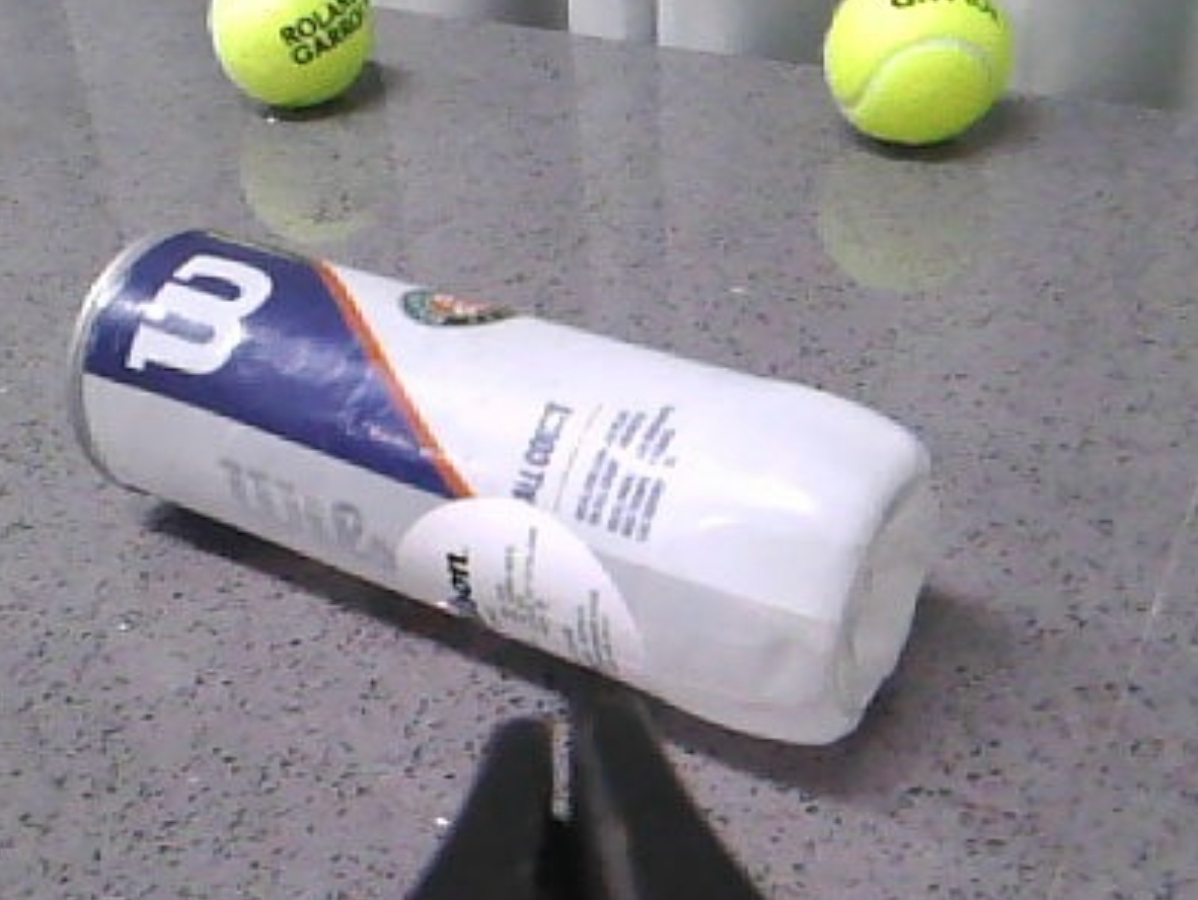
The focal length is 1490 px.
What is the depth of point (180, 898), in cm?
30.8
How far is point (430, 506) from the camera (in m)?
0.32
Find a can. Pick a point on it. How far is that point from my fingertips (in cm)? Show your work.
Where the fingertips would meet: at (582, 822), depth ≈ 11.7 cm
Can: at (697, 530), depth ≈ 29.4 cm
Forward = object depth - fingertip depth = 29.4 - 11.7 = 17.7 cm
Right of the fingertips ≈ 2.7 cm
Down from the fingertips ≈ -0.9 cm
Total distance = √(forward² + right² + down²) = √(17.7² + 2.7² + (-0.9)²) = 17.9 cm
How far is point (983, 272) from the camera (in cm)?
50.5
